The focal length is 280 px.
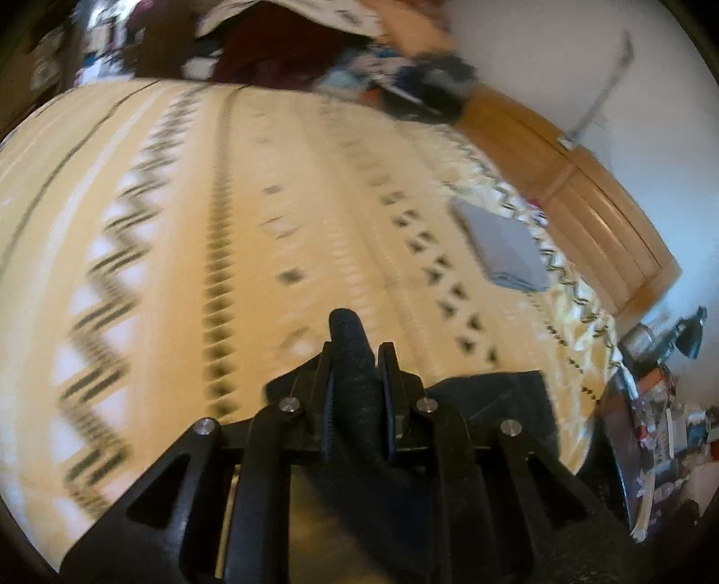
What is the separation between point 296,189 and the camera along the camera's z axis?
0.466m

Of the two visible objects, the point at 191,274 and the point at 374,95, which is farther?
the point at 374,95

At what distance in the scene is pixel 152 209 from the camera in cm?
28.5

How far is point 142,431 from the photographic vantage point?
0.145m

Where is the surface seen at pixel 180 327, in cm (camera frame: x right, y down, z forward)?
(-16.7, 4.1, 22.4)

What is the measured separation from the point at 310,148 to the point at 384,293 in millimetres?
439

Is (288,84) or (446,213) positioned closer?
(446,213)

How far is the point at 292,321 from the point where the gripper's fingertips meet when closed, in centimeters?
17.6

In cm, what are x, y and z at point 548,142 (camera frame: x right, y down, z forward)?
(90.0, -66.4, 92.9)

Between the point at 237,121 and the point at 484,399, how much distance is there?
2.494 feet

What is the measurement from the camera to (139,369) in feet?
0.577

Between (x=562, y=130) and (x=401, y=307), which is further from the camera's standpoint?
(x=562, y=130)

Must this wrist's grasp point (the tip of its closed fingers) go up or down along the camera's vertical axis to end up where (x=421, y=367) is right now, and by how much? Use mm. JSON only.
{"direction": "down", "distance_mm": 72}

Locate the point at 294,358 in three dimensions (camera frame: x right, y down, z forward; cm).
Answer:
(-6.2, 7.4, 26.7)

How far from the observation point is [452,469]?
0.053 m

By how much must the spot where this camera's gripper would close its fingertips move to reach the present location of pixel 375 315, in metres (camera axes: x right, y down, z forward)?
(0.025, 0.005, 0.231)

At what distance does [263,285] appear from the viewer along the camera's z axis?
1.001 feet

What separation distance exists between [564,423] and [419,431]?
0.545m

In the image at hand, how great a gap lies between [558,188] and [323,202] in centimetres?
109.3

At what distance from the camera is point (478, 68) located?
115.2 centimetres

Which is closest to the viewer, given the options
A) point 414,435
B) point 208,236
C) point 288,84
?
point 414,435

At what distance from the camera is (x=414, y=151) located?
3.219ft

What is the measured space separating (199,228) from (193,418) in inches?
9.15

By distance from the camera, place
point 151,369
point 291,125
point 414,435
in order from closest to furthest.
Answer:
point 414,435
point 151,369
point 291,125

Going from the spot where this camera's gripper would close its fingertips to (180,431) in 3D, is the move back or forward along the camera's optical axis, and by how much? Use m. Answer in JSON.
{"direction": "forward", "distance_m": 0.033}

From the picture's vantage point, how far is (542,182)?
98.4 centimetres

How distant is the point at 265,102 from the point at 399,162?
48.6 centimetres
